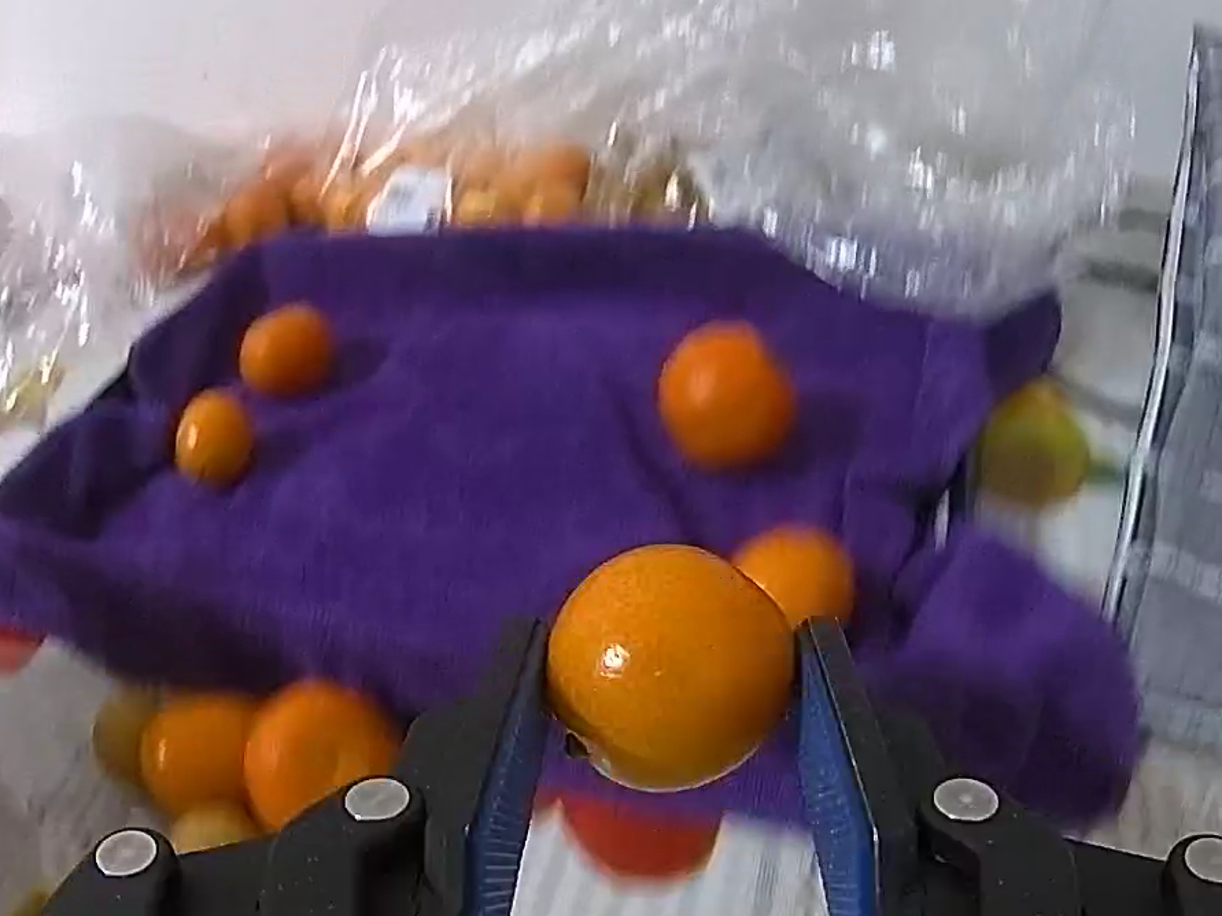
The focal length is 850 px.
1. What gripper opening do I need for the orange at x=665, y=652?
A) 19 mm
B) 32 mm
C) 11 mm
B
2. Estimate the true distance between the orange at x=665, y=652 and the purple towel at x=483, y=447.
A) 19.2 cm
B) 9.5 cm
A
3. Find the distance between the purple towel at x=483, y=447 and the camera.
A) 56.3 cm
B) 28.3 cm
B
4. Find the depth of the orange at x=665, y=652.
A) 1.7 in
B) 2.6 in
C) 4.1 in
C
